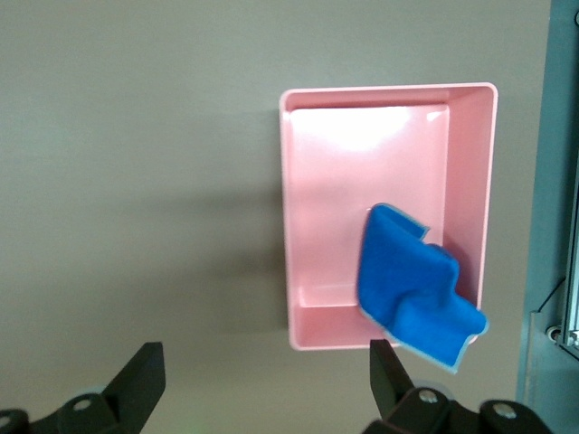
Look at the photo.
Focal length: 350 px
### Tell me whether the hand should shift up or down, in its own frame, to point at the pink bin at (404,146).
up

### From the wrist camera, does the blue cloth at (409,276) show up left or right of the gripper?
right

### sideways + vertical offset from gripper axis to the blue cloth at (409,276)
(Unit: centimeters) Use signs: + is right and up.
(17.3, -5.4)

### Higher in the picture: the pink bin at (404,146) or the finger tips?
the pink bin at (404,146)

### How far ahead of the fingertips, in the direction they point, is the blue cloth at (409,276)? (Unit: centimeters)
30.4

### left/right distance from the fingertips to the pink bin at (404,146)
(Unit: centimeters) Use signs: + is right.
17.4

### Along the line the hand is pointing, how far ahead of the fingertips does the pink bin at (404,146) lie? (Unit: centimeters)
34.5

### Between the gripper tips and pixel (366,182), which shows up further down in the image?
the gripper tips

